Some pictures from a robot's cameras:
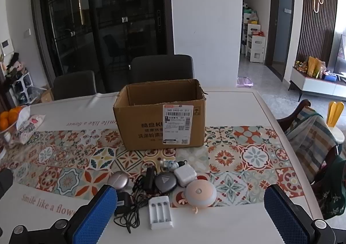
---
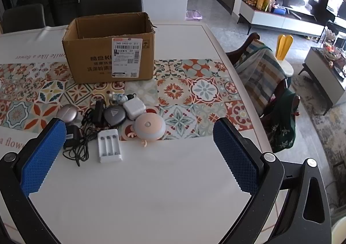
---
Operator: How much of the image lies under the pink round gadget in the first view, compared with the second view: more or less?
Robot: Less
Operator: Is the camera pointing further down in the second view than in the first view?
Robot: Yes
